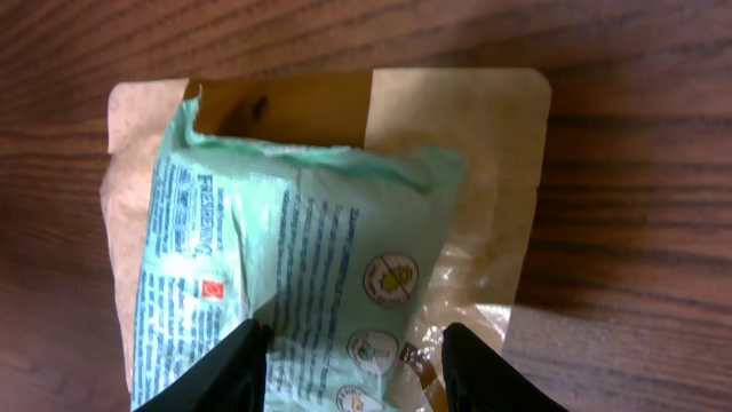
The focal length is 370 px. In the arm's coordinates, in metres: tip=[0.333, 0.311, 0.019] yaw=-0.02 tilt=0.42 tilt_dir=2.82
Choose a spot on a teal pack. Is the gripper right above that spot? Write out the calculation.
Teal pack: pixel (299, 230)
Going straight down, the gripper lands at: (361, 340)
Gap right in the picture ≈ -0.012 m
Gap up in the picture ≈ 0.031 m
Picture right, in the arm's axes = (cos(yaw), sin(yaw)) = (cos(-0.02), sin(-0.02)) = (1.000, -0.020)
Picture up, in the arm's axes = (-sin(yaw), cos(yaw)) = (0.020, 1.000)
Move = gap right × picture right + gap up × picture up = -0.012 × (1.000, -0.020) + 0.031 × (0.020, 1.000) = (-0.011, 0.031) m
New position = tip + move = (0.333, 0.311) + (-0.011, 0.031) = (0.322, 0.342) m
Length of the move = √((-0.011)² + 0.031²) = 0.033 m
Lined up (within 0.02 m)? 0.033 ≥ 0.02, so no
